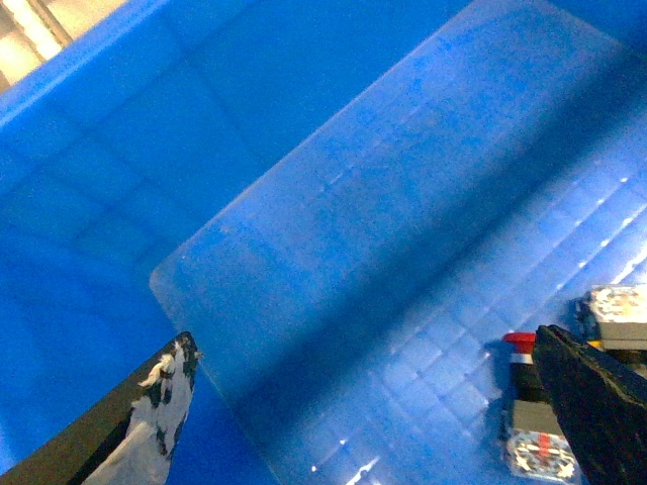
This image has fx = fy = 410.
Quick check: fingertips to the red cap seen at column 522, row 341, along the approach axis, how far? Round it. 11cm
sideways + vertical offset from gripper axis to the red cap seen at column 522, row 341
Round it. Right 10cm, down 10cm
